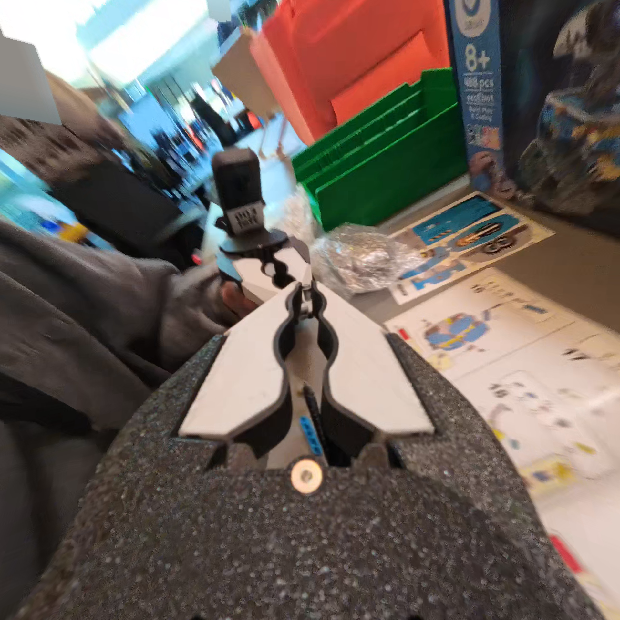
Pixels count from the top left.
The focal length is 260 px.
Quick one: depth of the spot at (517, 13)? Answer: I'd say 19.7 cm.
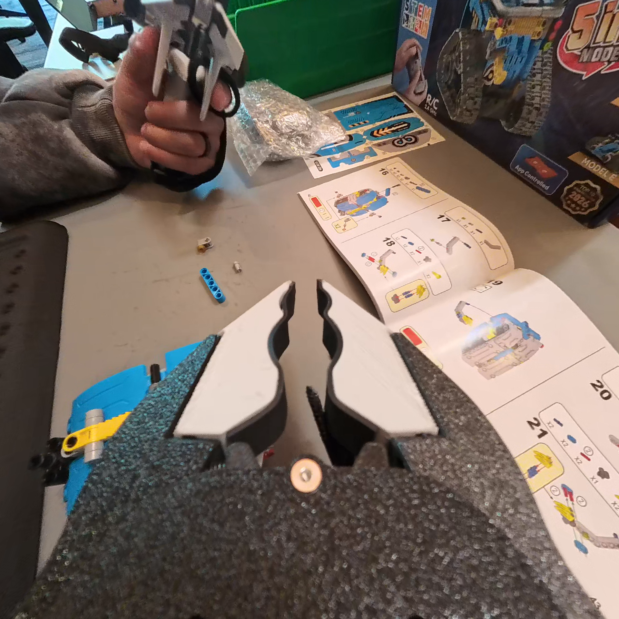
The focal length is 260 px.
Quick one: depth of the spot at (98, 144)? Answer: I'd say 27.6 cm.
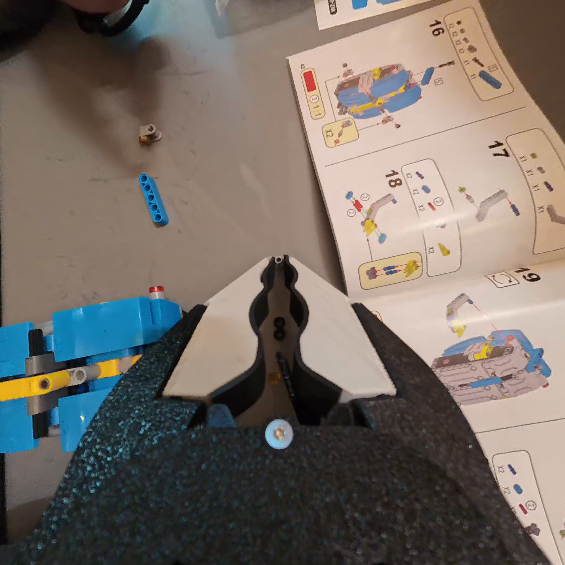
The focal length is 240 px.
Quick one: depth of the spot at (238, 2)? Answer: I'd say 18.4 cm.
